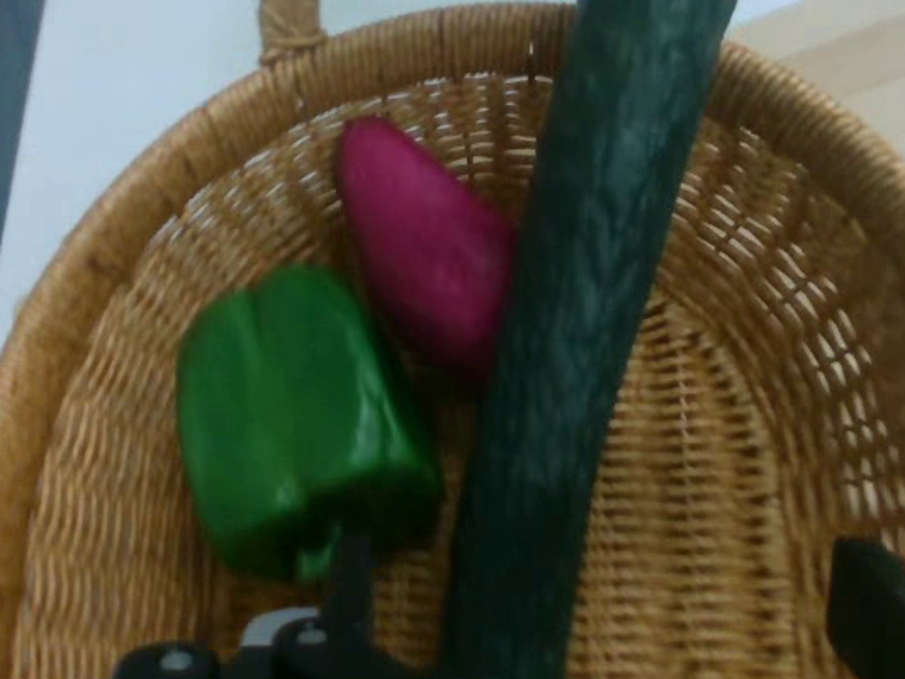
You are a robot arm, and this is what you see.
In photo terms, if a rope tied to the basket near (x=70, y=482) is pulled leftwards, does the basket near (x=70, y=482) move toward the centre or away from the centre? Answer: away from the centre
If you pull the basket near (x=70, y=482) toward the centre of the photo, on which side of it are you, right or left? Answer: right
